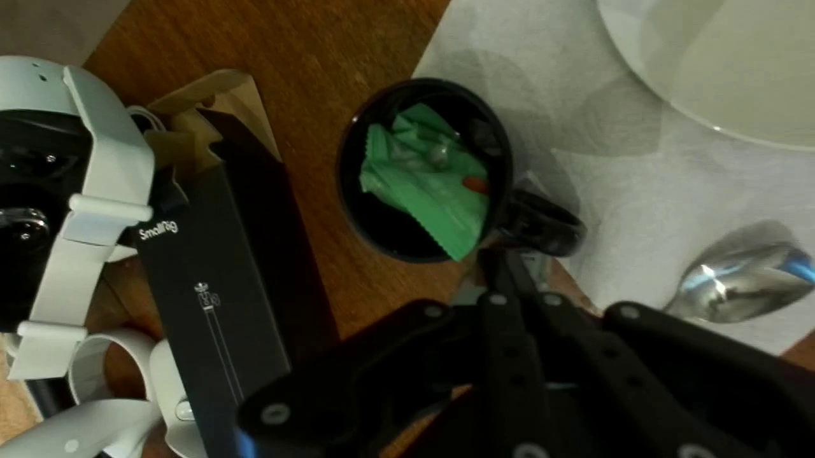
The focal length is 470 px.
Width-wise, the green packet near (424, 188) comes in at 7.2 centimeters.
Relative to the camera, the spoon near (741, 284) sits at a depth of 23.8 centimeters.
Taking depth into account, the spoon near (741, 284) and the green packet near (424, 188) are 17.0 centimeters apart.
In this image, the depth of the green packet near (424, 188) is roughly 21.4 centimeters.
